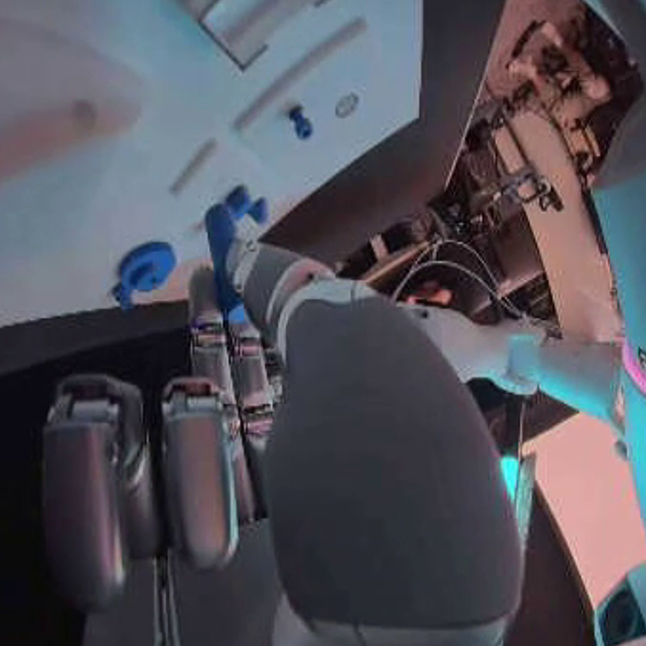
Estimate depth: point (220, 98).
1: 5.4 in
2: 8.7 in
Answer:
1
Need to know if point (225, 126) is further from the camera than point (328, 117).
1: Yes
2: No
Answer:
2
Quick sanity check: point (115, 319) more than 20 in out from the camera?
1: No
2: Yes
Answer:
1
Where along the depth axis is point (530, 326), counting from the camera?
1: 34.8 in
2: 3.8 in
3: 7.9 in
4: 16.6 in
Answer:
4
